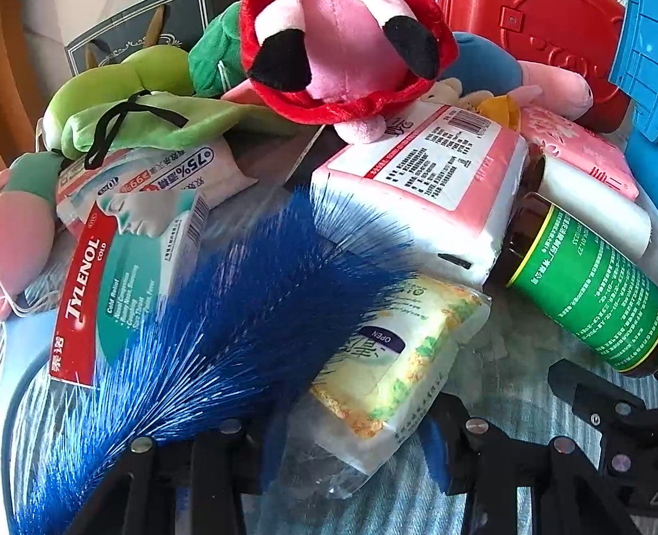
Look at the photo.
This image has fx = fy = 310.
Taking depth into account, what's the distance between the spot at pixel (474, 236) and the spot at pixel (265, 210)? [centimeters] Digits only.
12.5
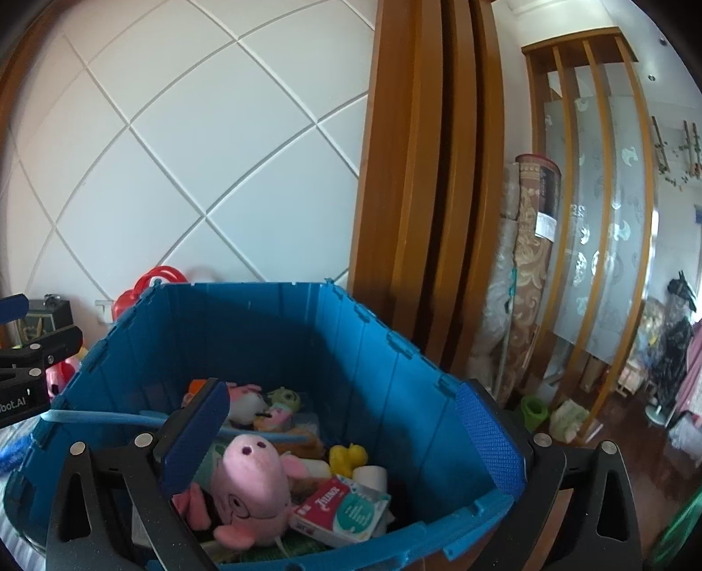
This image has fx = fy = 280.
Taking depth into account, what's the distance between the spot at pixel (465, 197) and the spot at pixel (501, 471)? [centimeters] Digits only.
81.5
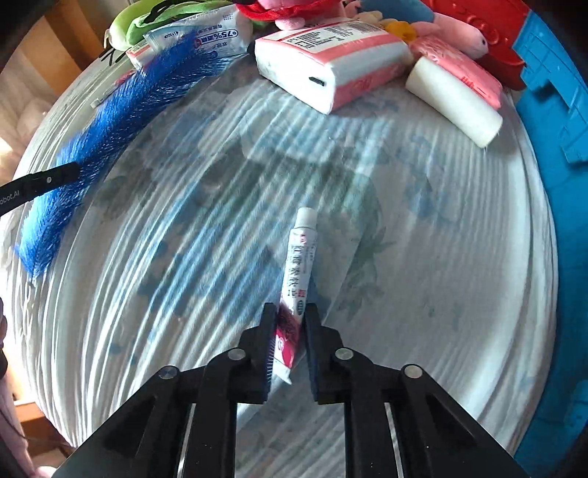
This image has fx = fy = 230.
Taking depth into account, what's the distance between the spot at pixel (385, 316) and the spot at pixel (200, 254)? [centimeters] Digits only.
11.2
